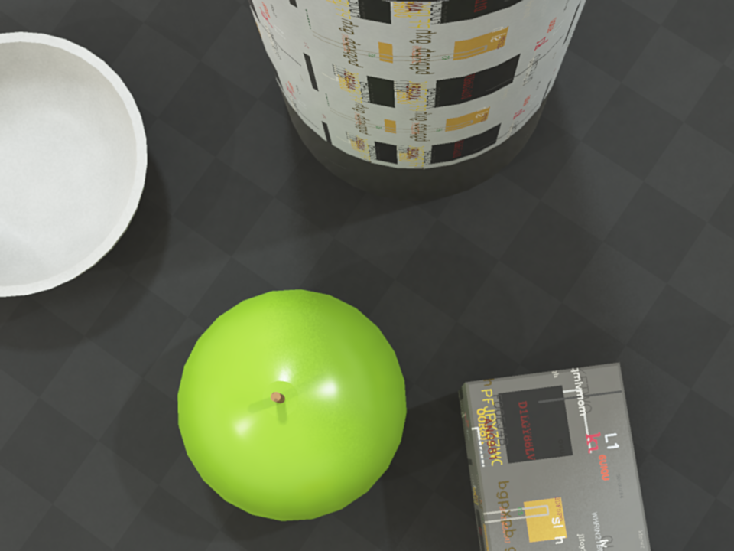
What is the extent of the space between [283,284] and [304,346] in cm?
6.4

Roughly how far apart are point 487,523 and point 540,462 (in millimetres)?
22

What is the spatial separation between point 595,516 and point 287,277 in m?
0.12

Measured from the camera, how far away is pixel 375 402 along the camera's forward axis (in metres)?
0.28

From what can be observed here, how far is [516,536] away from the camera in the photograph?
0.28 meters

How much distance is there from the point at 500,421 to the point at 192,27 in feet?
0.56

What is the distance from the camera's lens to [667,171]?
34.4cm

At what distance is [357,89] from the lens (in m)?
0.25

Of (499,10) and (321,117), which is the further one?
(321,117)

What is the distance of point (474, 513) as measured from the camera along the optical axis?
0.33 m

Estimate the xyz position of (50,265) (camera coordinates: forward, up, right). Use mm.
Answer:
(336, 3, -100)

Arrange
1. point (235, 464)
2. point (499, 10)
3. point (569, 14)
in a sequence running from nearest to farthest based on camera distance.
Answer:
point (499, 10) < point (569, 14) < point (235, 464)

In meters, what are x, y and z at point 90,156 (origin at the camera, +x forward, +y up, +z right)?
(0.349, 0.039, -0.090)

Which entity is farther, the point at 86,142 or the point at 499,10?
the point at 86,142

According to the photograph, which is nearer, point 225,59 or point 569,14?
point 569,14

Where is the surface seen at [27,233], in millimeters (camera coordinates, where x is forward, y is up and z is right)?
(345, 13, -110)

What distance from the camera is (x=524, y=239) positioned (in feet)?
1.12

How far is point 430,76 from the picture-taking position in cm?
23.1

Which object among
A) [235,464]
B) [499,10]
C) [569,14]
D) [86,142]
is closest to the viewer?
[499,10]

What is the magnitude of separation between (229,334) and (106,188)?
0.283 ft

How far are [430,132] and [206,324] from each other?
0.11 m

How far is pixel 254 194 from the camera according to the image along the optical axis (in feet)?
1.14

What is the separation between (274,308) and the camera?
0.956 ft
